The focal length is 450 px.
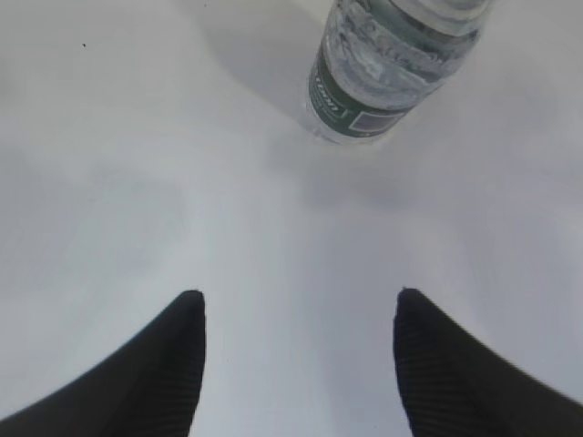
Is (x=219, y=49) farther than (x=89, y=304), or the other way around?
(x=219, y=49)

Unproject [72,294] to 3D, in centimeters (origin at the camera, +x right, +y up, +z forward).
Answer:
(-12.4, -5.1, 25.6)

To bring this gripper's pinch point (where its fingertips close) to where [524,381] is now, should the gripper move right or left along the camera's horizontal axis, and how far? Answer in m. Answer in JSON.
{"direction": "right", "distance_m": 0.037}

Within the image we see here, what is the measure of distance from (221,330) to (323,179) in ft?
0.353

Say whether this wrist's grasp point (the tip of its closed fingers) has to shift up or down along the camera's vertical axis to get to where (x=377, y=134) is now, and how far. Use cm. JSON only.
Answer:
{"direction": "up", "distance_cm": 7.1}

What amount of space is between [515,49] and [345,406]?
24.8 cm

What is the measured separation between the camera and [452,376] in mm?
82

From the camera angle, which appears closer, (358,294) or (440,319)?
(440,319)

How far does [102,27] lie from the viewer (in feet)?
0.894

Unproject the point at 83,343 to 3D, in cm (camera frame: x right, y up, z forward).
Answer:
(-11.7, -7.8, 25.4)

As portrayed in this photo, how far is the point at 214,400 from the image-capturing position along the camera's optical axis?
0.841ft

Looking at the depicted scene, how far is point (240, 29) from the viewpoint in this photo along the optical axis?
0.280 metres

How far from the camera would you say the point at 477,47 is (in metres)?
0.291

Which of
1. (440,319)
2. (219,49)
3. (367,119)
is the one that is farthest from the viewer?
(219,49)

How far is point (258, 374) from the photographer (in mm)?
260

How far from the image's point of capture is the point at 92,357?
0.253m

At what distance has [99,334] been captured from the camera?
0.255 meters

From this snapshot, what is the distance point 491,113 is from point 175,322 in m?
0.258

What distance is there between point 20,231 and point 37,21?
0.126 meters

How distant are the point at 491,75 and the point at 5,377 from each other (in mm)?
340

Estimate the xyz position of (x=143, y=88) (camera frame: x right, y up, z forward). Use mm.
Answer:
(-89, 70, 271)

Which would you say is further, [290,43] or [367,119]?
[290,43]

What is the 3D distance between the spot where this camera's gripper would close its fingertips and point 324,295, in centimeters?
15.0

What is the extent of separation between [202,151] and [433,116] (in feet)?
0.479

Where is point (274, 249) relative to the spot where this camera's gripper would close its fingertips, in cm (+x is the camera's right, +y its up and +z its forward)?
(-1.3, 0.4, 14.7)

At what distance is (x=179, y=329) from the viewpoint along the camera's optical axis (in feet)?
0.315

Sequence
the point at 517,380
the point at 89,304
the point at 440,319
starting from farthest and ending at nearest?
the point at 89,304, the point at 440,319, the point at 517,380
